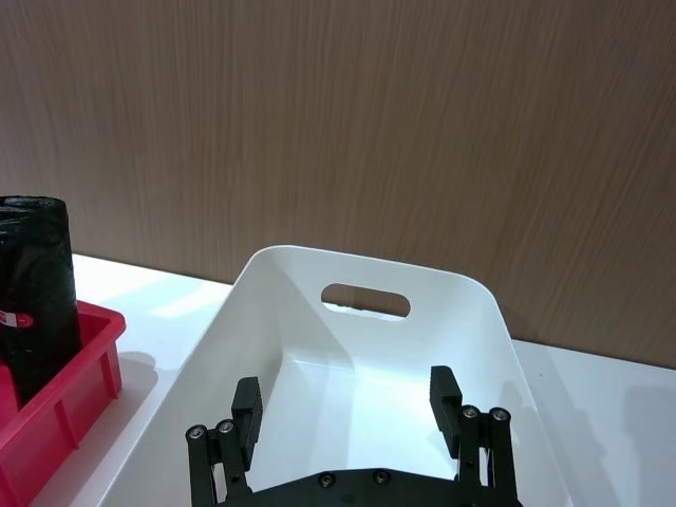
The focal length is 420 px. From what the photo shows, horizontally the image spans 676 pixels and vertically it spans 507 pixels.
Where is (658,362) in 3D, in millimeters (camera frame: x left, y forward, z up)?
(-348, 444, -117)

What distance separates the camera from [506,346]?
281 mm

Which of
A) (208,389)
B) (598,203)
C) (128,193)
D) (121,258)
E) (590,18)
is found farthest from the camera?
(121,258)

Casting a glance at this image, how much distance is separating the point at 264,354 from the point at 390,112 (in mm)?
238

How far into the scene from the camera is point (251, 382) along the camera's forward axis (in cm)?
15.3

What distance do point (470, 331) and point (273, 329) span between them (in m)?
0.17

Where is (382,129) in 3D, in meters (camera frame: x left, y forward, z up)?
(-0.043, 0.375, 0.113)

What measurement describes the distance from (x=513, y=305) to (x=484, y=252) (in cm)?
7.4

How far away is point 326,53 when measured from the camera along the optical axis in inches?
13.87

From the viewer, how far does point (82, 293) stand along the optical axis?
0.44 m

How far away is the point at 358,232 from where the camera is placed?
430 mm

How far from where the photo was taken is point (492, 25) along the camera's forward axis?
323 mm

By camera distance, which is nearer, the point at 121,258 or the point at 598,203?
the point at 598,203

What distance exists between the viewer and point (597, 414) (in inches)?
14.96

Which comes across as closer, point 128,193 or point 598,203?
point 598,203

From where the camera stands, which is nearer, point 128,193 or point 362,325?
point 362,325

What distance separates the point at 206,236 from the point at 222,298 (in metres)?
0.07

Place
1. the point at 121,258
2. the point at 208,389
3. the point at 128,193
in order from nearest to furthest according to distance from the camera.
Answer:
the point at 208,389, the point at 128,193, the point at 121,258

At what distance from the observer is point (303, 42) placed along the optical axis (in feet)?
1.15

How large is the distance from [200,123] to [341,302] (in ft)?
0.79

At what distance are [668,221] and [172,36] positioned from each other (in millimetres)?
472

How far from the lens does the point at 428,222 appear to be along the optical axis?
0.41 m

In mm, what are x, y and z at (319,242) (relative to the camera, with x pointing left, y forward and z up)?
(17, 443, 13)
